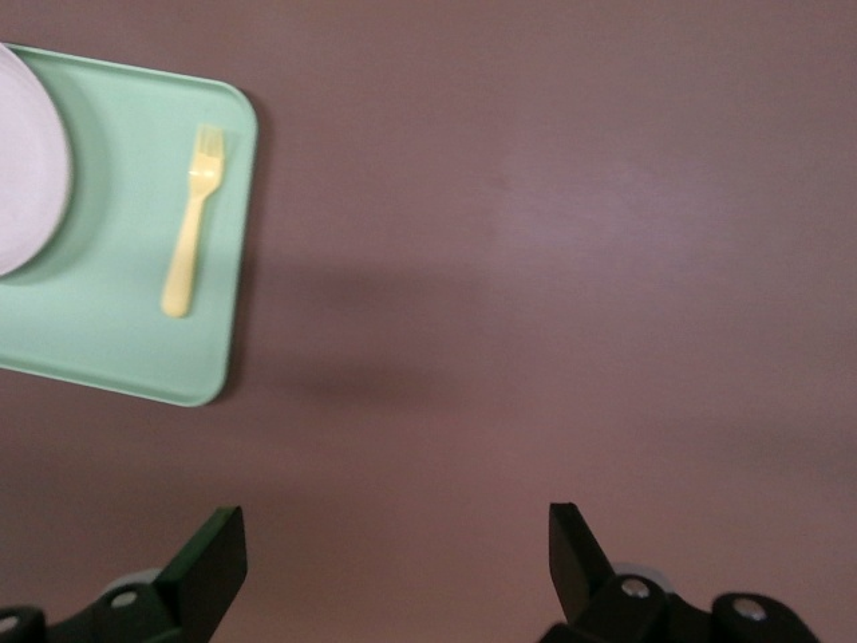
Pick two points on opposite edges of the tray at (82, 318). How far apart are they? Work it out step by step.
Actual span ≈ 26.9 cm
Opposite edges: (96, 386), (136, 67)
Span in pixels = √((136 − 96)² + (386 − 67)²) = 321 px
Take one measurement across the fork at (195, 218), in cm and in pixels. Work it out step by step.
Actual span ≈ 15.7 cm
Opposite edges: (174, 316), (215, 127)
Span in pixels = √((215 − 174)² + (316 − 127)²) = 193 px
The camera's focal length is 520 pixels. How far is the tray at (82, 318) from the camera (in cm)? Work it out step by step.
Depth = focal length × actual span ÷ span in pixels = 520 × 26.9 ÷ 321 = 43.6 cm
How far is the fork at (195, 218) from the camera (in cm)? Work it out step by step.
Depth = focal length × actual span ÷ span in pixels = 520 × 15.7 ÷ 193 = 42.3 cm
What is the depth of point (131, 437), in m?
0.459
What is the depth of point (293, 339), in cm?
43.0
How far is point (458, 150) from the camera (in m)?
0.394
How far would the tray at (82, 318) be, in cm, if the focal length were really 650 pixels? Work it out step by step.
Depth = focal length × actual span ÷ span in pixels = 650 × 26.9 ÷ 321 = 54.5 cm
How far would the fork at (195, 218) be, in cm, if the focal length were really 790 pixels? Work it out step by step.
Depth = focal length × actual span ÷ span in pixels = 790 × 15.7 ÷ 193 = 64.3 cm
